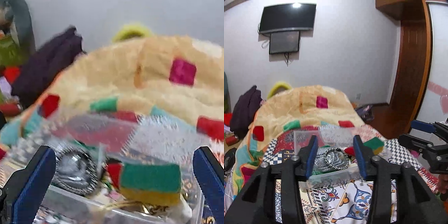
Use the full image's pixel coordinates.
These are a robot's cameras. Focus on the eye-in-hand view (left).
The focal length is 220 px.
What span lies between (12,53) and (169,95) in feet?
4.887

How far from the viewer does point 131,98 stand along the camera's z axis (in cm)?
59.4

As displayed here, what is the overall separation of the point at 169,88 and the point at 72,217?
19.26 inches

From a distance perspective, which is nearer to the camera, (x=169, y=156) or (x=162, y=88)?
(x=169, y=156)

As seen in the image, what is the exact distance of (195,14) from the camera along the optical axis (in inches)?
50.29

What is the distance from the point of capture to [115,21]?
149.2 centimetres

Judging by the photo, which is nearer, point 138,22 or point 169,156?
point 169,156

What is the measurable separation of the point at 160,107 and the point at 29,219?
0.516 metres

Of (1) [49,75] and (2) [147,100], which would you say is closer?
(2) [147,100]

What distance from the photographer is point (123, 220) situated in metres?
0.215

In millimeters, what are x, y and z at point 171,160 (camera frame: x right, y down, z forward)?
(116, 97, 412)

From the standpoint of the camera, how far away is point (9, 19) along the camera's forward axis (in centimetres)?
154.4

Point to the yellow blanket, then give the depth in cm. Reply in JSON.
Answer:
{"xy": [164, 81], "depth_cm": 68.0}

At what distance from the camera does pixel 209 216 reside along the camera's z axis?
0.857 ft

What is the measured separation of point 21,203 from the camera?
76 mm

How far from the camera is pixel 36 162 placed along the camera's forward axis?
0.329ft

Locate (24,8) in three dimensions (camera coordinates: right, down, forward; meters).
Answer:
(-0.754, -0.858, 1.564)

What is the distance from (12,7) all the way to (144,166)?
71.97 inches

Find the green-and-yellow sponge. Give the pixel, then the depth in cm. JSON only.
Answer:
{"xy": [152, 183], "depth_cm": 20.8}
